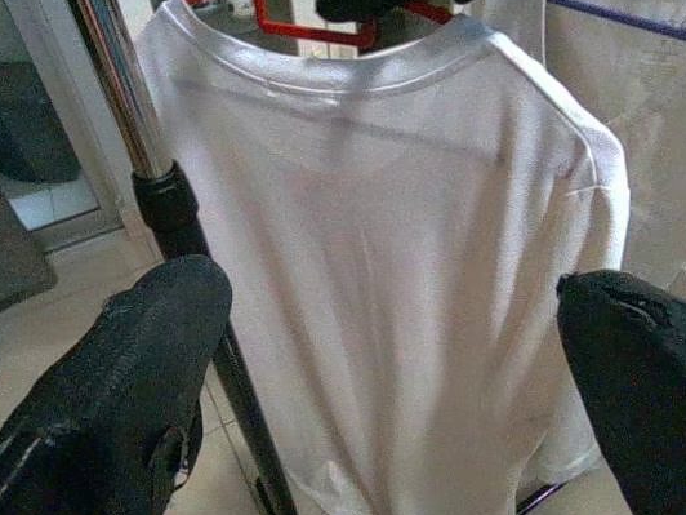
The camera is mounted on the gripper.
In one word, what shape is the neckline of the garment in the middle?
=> Round
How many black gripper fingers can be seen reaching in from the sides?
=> Two fingers
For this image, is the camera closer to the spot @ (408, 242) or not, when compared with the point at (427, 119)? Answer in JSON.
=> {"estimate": false}
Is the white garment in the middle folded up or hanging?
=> It is hanging from a hanger.
